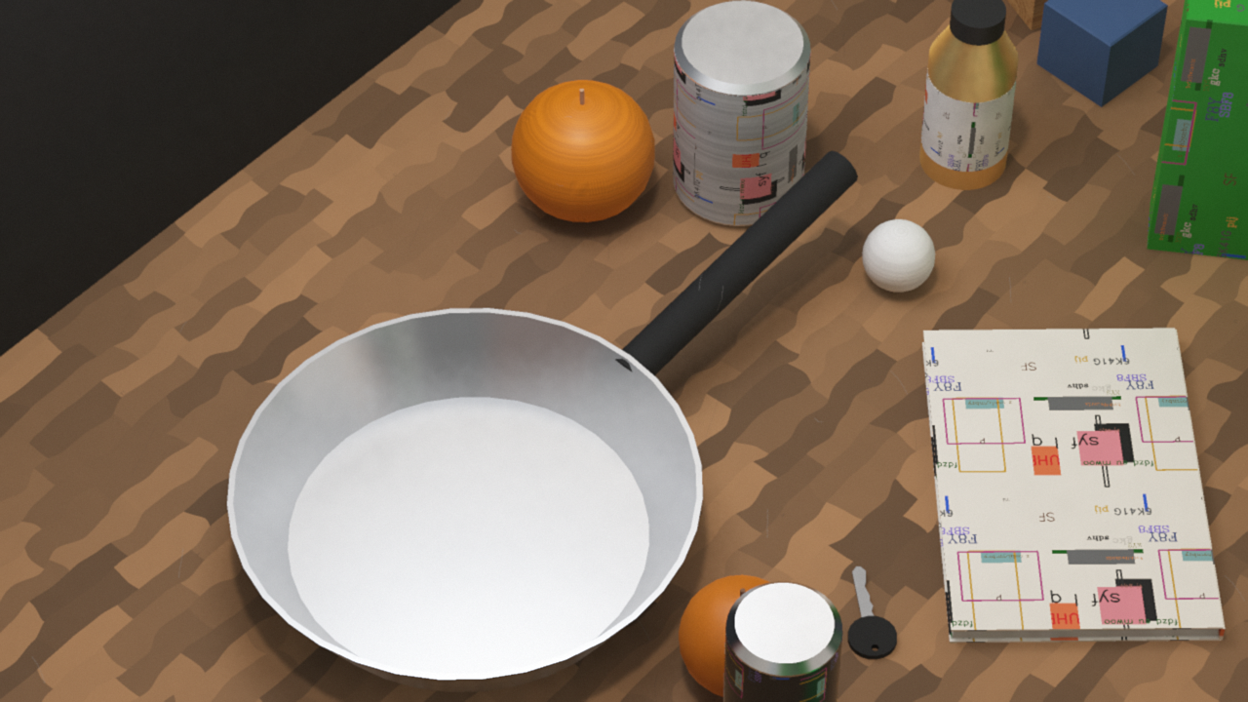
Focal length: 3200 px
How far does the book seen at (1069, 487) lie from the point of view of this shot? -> 5.4 feet
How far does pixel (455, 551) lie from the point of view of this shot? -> 5.4 feet
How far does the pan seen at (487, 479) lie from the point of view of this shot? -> 5.5 feet
